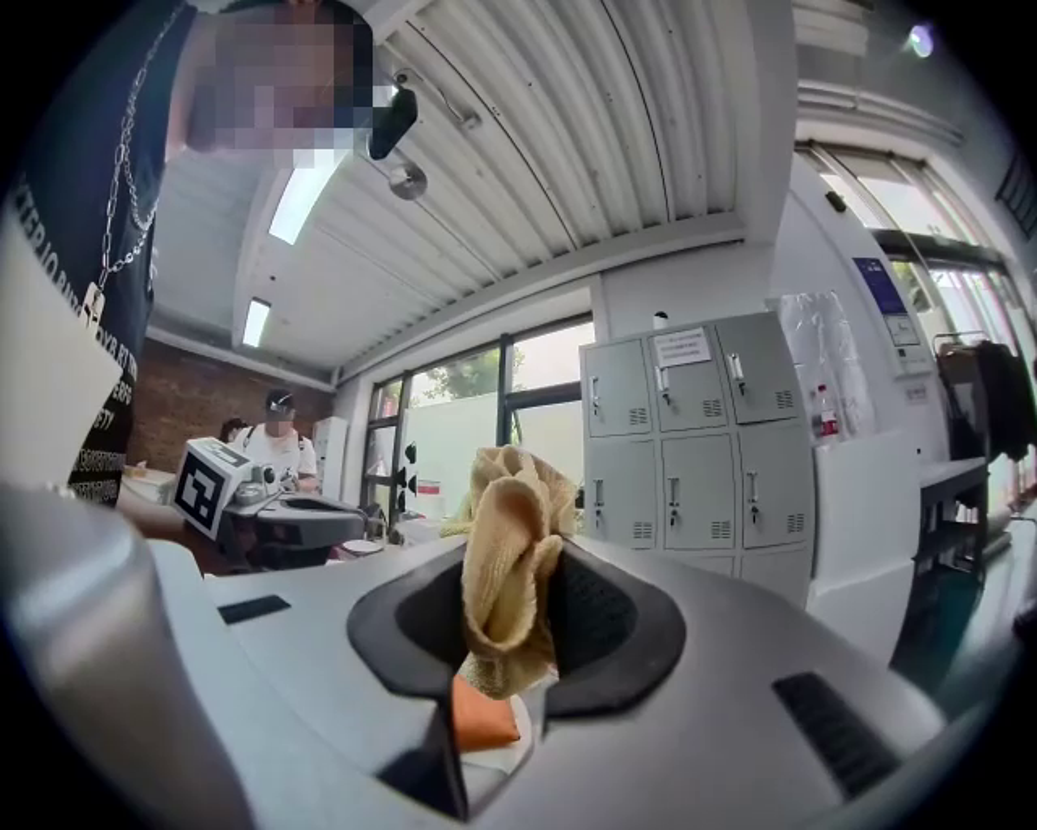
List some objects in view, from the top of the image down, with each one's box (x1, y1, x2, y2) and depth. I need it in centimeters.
- gray metal locker: [647, 337, 728, 431]; 86.0 cm
- gray metal locker: [583, 340, 651, 438]; 104.2 cm
- gray metal locker: [663, 434, 736, 550]; 76.2 cm
- gray metal locker: [583, 441, 656, 550]; 92.2 cm

